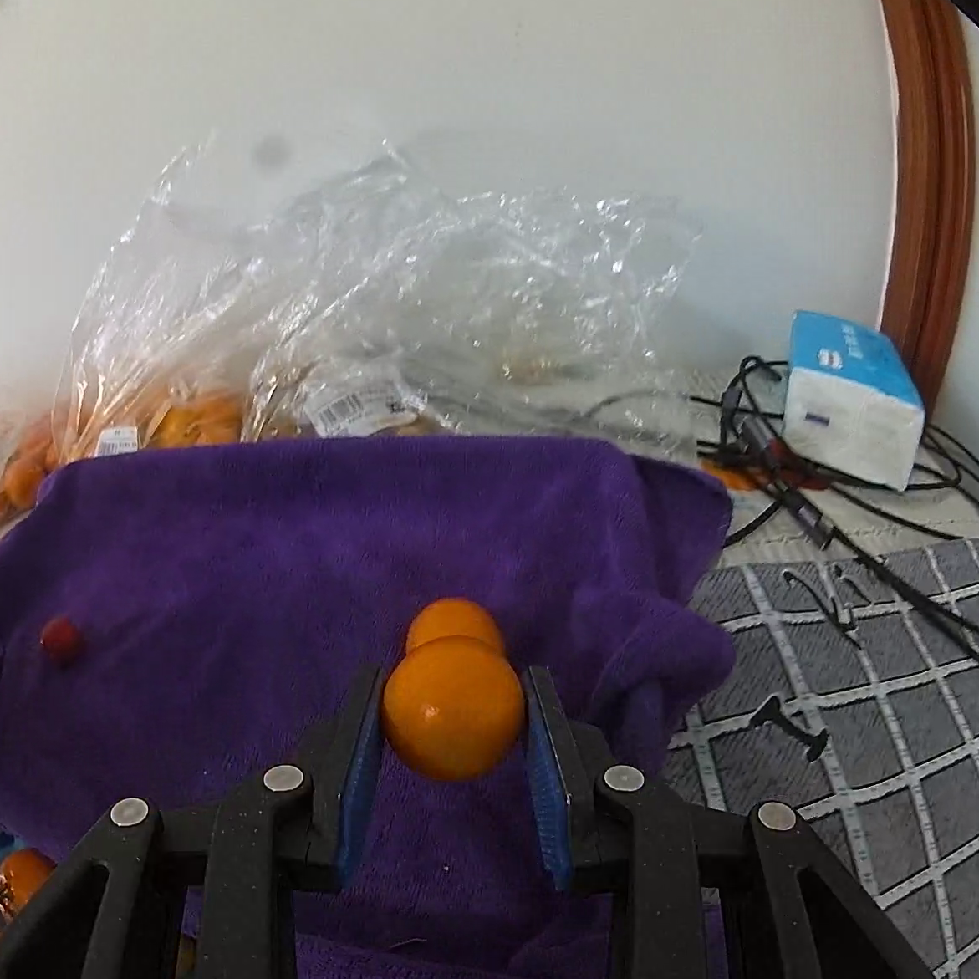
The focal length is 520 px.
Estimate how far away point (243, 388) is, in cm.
30.6
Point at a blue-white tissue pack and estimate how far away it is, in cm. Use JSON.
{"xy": [854, 416], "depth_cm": 21.3}
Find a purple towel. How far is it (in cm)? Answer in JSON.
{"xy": [232, 586], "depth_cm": 21.6}
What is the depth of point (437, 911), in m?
0.12
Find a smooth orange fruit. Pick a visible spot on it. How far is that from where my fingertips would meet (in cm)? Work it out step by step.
Where the fingertips would meet: pixel (457, 692), depth: about 12.9 cm
Smooth orange fruit: pixel (454, 711), depth: about 9.7 cm
Forward = object depth - fingertip depth = 9.7 - 12.9 = -3.2 cm
Right of the fingertips: about -0.1 cm
Down from the fingertips: about -0.5 cm
Straight-line distance = sqrt(forward^2 + right^2 + down^2) = sqrt((-3.2)^2 + (-0.1)^2 + (-0.5)^2) = 3.2 cm
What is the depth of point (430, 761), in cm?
9.7
